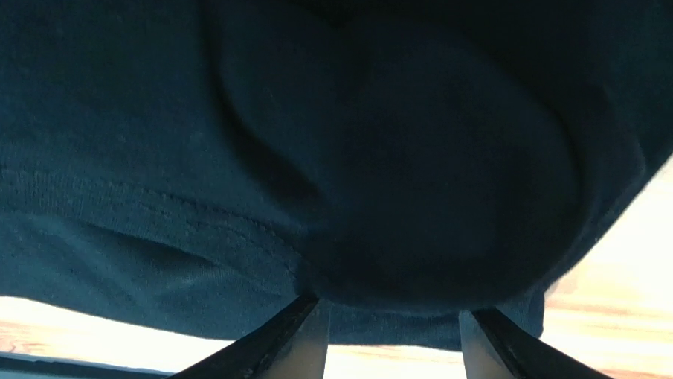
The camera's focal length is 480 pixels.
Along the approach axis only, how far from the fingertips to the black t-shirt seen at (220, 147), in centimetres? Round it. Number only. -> 1
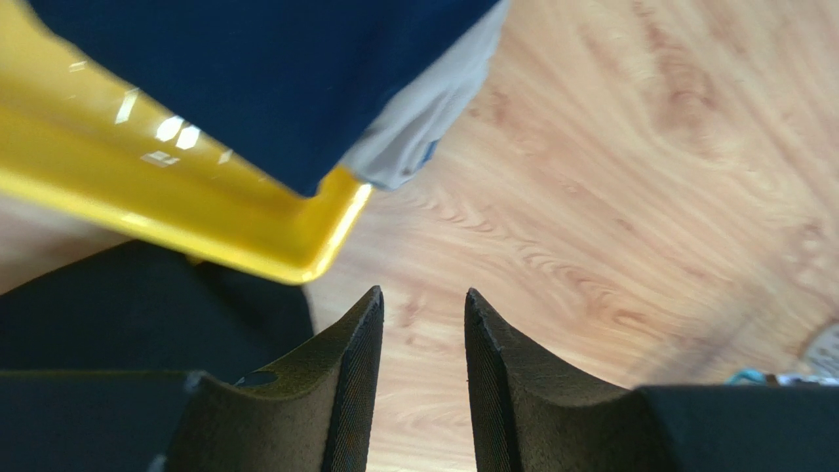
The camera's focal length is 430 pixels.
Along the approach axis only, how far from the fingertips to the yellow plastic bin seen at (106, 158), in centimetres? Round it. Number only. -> 10
